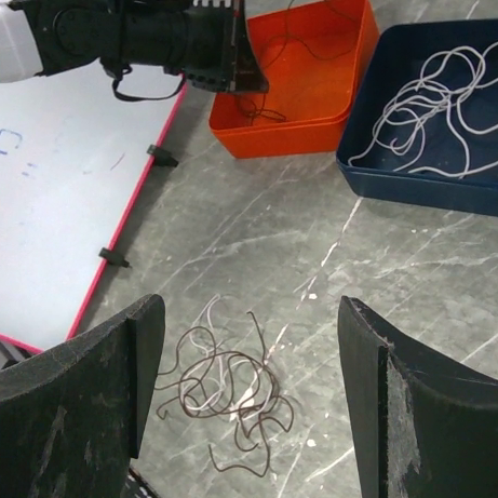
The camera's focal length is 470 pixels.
Which half of a non-mirrored copy of this photo contains the dark blue tray at pixel column 497, row 193, right or left? right
If this photo were mirrored left to right, would the dark blue tray at pixel column 497, row 193 end up on the right half? no
